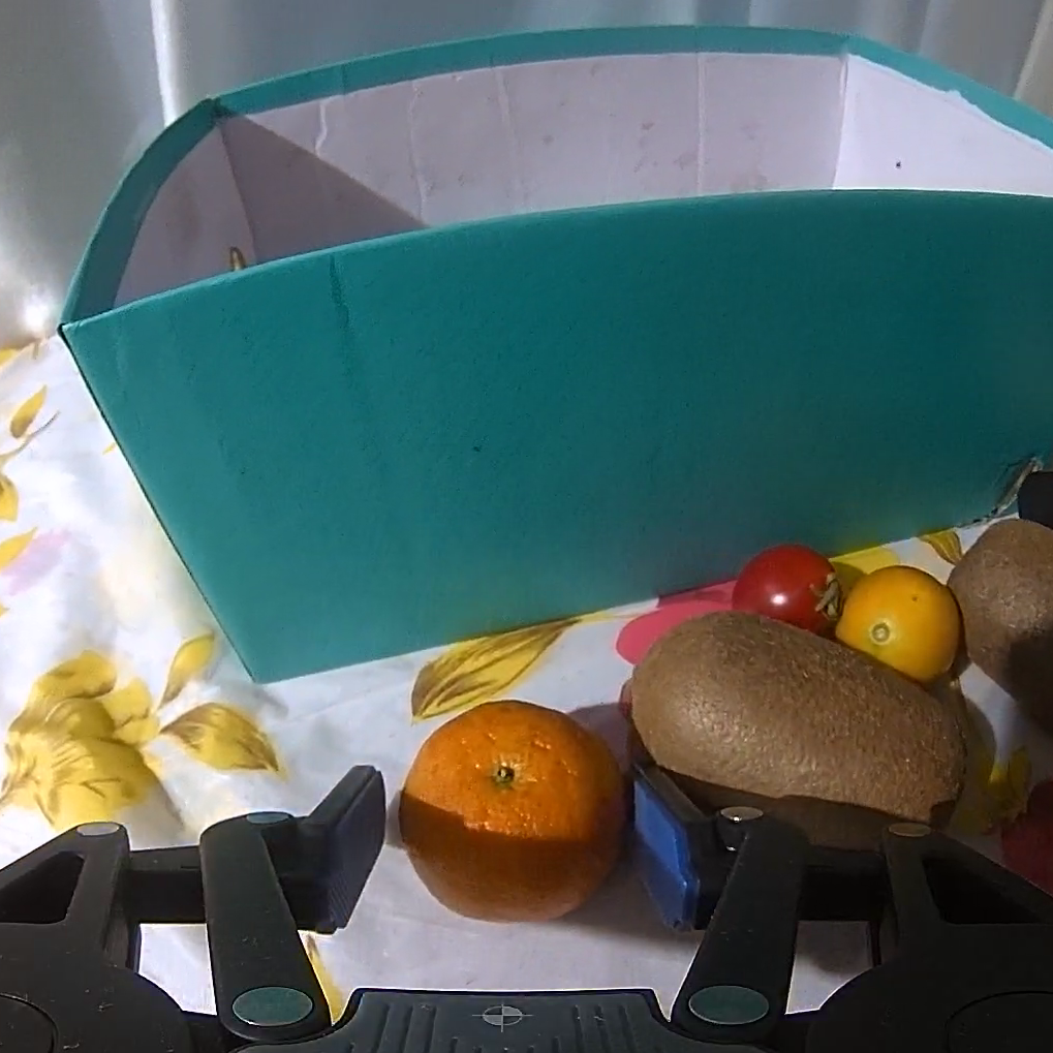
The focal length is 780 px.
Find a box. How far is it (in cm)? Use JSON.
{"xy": [575, 320], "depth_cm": 13.2}
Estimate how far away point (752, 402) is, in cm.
15.3
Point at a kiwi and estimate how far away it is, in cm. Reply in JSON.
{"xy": [752, 708], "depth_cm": 14.0}
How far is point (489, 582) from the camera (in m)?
0.183
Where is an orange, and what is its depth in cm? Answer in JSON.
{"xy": [510, 797], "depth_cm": 12.6}
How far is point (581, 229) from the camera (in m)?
0.119
